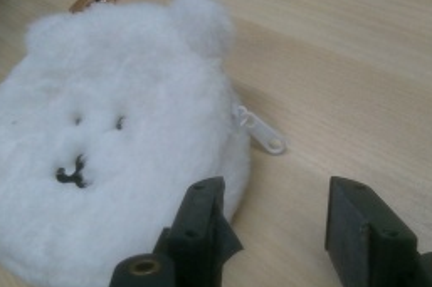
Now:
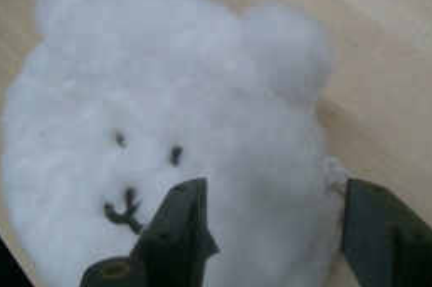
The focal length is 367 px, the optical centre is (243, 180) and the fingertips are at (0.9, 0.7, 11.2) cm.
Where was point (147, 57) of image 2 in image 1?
[104, 50]
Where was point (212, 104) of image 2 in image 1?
[148, 69]
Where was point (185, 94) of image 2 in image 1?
[130, 68]
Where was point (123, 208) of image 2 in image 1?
[73, 170]
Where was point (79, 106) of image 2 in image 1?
[49, 99]
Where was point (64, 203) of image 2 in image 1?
[21, 172]
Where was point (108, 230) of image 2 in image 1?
[56, 187]
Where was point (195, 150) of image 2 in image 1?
[137, 110]
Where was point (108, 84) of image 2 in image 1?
[74, 77]
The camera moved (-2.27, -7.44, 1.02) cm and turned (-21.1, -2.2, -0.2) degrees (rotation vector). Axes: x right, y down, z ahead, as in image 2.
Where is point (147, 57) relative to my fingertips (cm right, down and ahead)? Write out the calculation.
In image 1: (104, 50)
Lens distortion: small
Corrected for the turn = (104, 50) rotated by (21.1, 2.2, 0.2) degrees = (90, -131)
Parallax in y = -131 − 57 = -188 px
Pixels from centre = -131 − 180 = -311 px
Depth = (focal length × move down − pixels from centre × move ahead) / parallax = (367 × (-7.44) − (-311) × 1.02) / (-188) = (-2730.48 − (-317.22)) / (-188) = -2413.26 / (-188) = 12.8 cm
Right of the camera = (x − centre x) × depth / focal length = (147 − 243) × 12.8 / 367 = -3.3 cm
Down from the camera = (y − centre y) × depth / focal length = (57 − 180) × 12.8 / 367 = -4.3 cm
From the fingertips = (right, down, depth) − fingertips = (-3.3, -4.3, 12.8) − (0.9, 0.7, 11.2) = (-4.2, -5.0, 1.6) cm
If I closed now, would that point be between the fingertips? no
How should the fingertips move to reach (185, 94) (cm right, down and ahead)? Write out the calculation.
In image 1: (130, 68)
Lens distortion: small
Corrected for the turn = (130, 68) rotated by (21.1, 2.2, 0.2) degrees = (124, -105)
Parallax in y = -105 − 94 = -199 px
Pixels from centre = -105 − 180 = -285 px
Depth = (focal length × move down − pixels from centre × move ahead) / parallax = (367 × (-7.44) − (-285) × 1.02) / (-199) = (-2730.48 − (-290.7)) / (-199) = -2439.78 / (-199) = 12.3 cm
Right of the camera = (x − centre x) × depth / focal length = (185 − 243) × 12.3 / 367 = -1.9 cm
Down from the camera = (y − centre y) × depth / focal length = (94 − 180) × 12.3 / 367 = -2.9 cm
From the fingertips = (right, down, depth) − fingertips = (-1.9, -2.9, 12.3) − (0.9, 0.7, 11.2) = (-2.8, -3.6, 1.1) cm
If I closed now, would that point be between the fingertips? no
